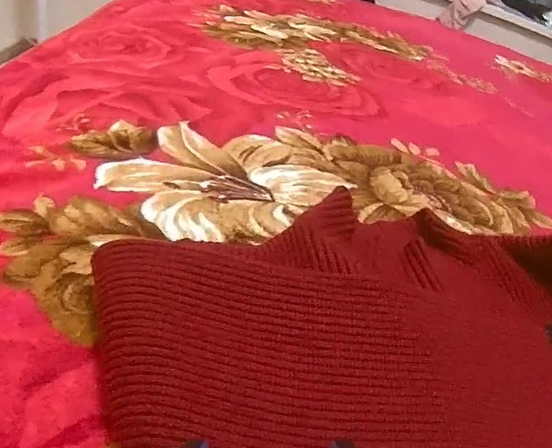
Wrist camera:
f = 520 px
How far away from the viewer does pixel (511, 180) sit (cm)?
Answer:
56.9
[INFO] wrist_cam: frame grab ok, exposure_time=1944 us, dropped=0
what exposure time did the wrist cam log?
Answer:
The logged exposure time was 1944 us.
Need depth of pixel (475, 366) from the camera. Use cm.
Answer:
26.5
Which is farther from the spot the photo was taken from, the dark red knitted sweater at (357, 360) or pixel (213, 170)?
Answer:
pixel (213, 170)
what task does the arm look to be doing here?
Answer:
probably folding or handling clothing
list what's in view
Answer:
A dark red ribbed knit garment, a bright red floral blanket it lies on, and a bit of pale pinkish cloth near the top right.
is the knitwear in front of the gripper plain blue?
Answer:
No, the knitwear is dark red.
